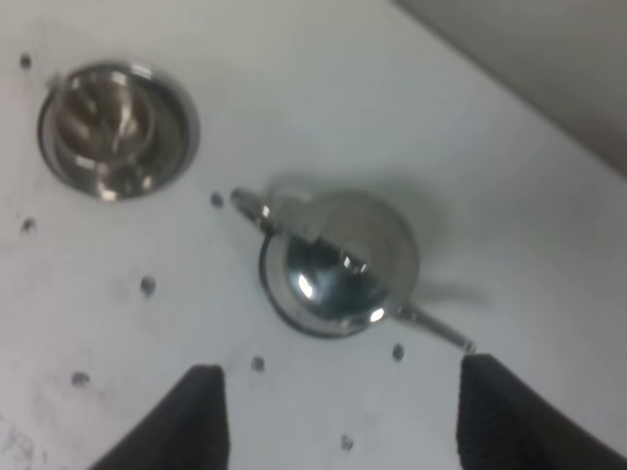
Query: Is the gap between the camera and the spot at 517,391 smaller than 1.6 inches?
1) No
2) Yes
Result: 1) No
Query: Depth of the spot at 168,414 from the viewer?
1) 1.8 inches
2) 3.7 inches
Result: 2) 3.7 inches
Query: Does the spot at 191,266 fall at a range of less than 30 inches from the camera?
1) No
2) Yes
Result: 2) Yes
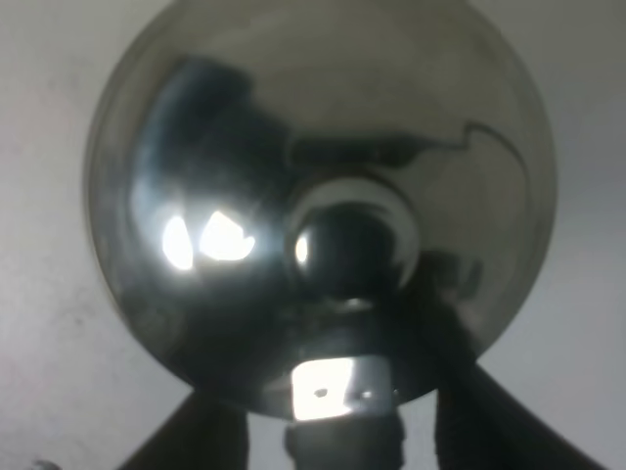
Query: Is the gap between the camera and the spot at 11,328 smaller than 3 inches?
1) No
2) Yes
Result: 1) No
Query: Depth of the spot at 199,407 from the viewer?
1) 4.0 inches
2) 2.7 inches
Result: 1) 4.0 inches
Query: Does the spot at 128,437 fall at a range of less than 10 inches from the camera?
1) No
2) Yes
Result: 2) Yes
